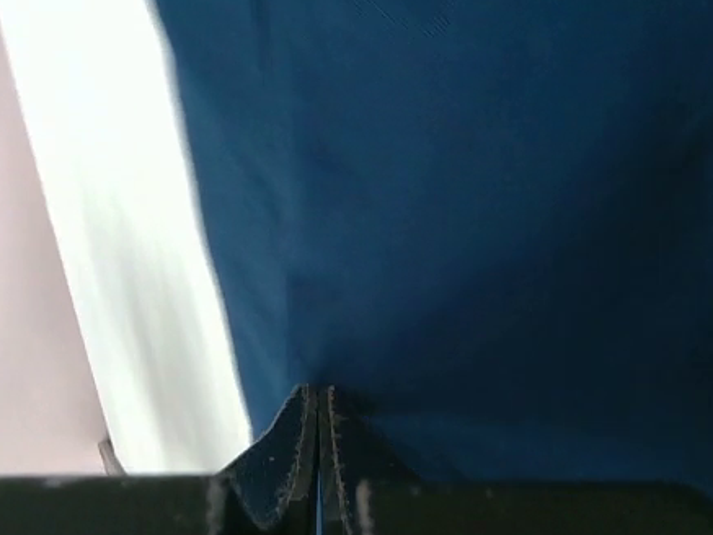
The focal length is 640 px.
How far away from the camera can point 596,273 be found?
13.0cm

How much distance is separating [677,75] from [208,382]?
29.8cm

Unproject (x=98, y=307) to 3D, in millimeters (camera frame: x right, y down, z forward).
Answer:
(-227, 36, 558)

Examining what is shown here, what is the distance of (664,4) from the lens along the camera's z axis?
103mm

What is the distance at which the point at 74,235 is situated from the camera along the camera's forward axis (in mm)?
547

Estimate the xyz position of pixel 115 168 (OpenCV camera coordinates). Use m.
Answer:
(-0.147, -0.060, 0.389)

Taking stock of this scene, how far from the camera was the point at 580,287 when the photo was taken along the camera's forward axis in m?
0.13

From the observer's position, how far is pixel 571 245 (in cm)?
13.0

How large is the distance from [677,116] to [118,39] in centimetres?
28.5

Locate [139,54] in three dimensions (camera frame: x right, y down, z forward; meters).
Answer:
(-0.102, -0.099, 0.301)

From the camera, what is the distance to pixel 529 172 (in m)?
0.13

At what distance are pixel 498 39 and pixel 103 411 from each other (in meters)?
0.70

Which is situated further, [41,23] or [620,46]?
[41,23]

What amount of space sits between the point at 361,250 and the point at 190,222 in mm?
165

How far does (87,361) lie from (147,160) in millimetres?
485

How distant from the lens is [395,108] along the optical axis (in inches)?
5.80

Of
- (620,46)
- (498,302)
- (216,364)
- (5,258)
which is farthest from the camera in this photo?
(5,258)

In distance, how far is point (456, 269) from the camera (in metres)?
0.15

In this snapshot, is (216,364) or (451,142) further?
(216,364)

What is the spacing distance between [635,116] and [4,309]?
0.69 metres

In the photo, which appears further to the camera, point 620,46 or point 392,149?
point 392,149

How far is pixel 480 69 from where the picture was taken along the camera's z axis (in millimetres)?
128

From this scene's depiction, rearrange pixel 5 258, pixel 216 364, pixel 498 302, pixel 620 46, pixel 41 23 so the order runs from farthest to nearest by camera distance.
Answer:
pixel 5 258, pixel 41 23, pixel 216 364, pixel 498 302, pixel 620 46
